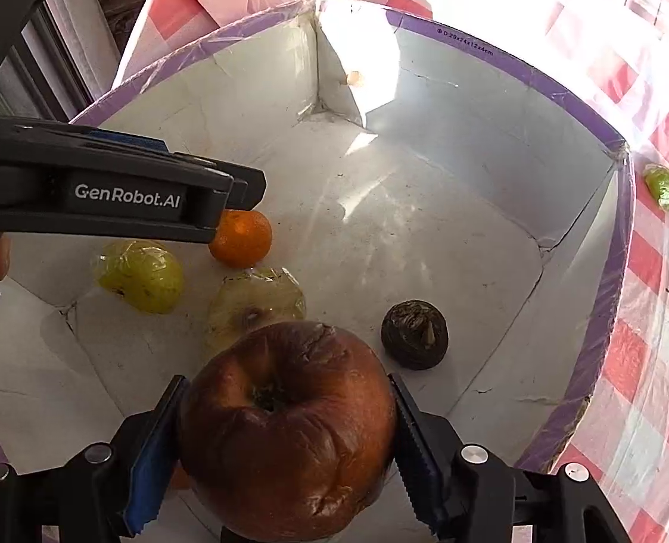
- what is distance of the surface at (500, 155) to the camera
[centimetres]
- 23.4 cm.
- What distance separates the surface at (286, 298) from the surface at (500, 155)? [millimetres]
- 178 mm.
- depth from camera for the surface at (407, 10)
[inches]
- 13.2 in.
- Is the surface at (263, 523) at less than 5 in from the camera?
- Yes.
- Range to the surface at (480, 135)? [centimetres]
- 23.6 cm.
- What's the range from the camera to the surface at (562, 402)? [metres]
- 0.094 m.
